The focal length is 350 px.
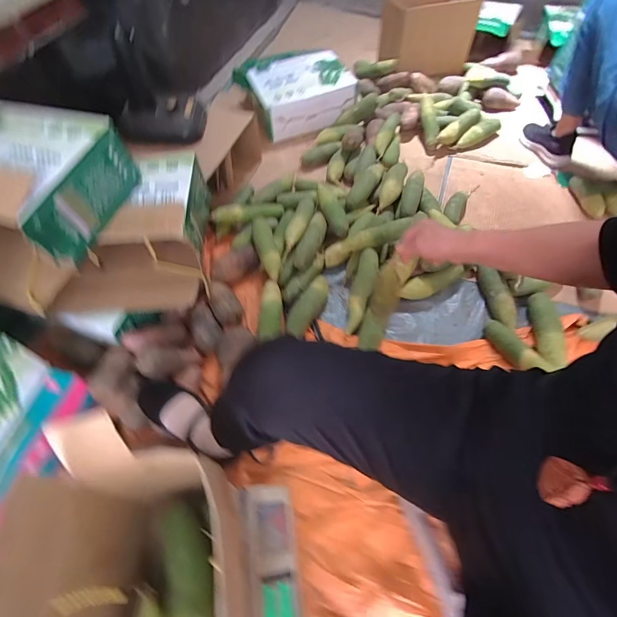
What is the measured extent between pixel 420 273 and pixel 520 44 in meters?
1.56

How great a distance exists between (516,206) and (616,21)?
52.4cm

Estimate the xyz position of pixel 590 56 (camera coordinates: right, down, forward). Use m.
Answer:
(0.820, -0.734, 1.018)

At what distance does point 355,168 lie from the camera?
112.9 centimetres

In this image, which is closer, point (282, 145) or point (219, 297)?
point (219, 297)

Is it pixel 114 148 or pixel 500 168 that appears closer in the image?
pixel 114 148

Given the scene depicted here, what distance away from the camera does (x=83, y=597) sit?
0.35 m

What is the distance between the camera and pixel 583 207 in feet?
3.61

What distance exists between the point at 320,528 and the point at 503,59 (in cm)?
201.1

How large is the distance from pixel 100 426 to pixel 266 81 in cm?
137.7

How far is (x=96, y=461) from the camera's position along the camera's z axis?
0.38 metres

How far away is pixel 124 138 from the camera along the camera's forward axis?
1060 millimetres

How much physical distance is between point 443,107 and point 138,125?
3.736 ft

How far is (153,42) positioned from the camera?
91.2 cm

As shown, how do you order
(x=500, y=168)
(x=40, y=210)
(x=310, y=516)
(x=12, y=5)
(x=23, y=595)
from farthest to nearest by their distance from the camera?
(x=500, y=168)
(x=12, y=5)
(x=310, y=516)
(x=40, y=210)
(x=23, y=595)

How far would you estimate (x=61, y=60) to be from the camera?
1.07m

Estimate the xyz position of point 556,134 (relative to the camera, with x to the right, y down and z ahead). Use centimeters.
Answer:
(84.2, -59.0, 118.7)

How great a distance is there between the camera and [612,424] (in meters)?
0.30

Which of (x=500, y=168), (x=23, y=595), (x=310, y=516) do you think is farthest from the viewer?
(x=500, y=168)

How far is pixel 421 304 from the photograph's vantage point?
93.9 centimetres

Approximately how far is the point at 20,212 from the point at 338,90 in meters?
1.15

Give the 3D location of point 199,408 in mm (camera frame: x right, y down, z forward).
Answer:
(-213, 194, 682)

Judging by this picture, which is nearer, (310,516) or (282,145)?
(310,516)
